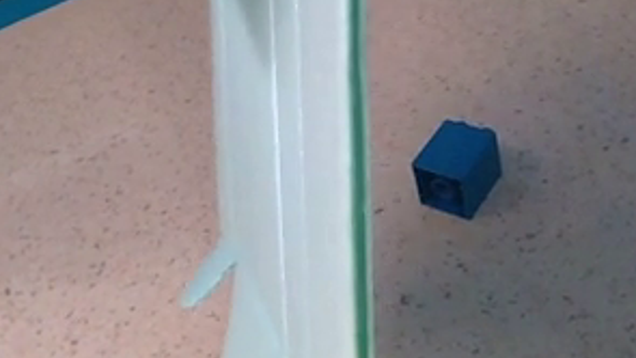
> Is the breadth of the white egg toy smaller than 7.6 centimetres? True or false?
Not in this picture
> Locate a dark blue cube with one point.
column 455, row 164
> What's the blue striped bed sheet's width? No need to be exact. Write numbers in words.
No blue striped bed sheet in this image
